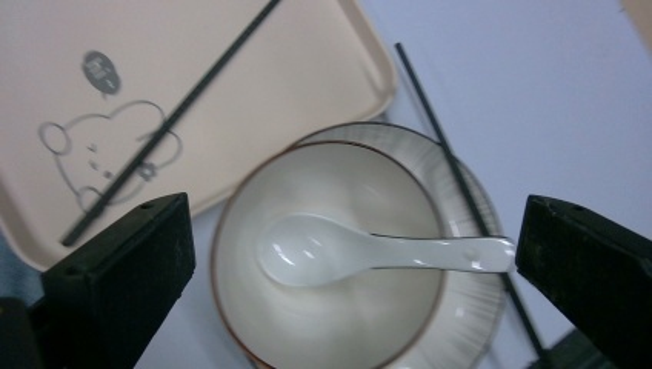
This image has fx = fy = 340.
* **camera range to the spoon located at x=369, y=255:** 18.0 centimetres.
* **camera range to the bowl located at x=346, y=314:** 20.3 centimetres.
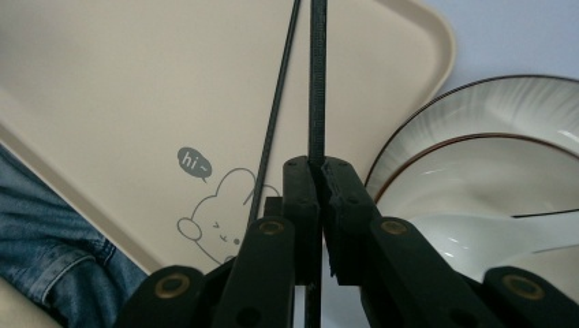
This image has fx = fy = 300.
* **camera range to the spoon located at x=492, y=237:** 14.8 centimetres.
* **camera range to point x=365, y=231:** 7.2 centimetres.
